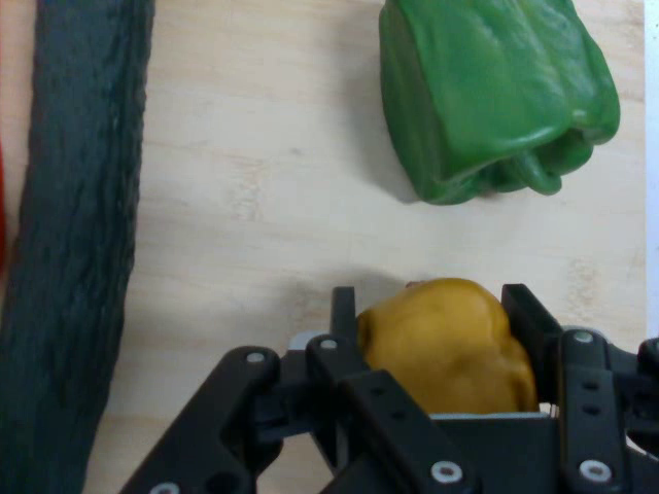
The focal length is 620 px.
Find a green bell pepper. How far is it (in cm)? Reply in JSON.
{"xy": [495, 99], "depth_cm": 19.5}
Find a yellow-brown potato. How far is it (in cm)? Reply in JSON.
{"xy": [442, 344], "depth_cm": 16.7}
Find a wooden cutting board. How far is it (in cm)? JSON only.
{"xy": [257, 206], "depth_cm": 23.5}
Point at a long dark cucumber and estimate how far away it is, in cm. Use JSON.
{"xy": [68, 247], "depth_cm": 18.6}
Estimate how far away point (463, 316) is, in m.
0.171
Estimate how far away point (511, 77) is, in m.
0.196
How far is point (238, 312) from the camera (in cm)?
22.7
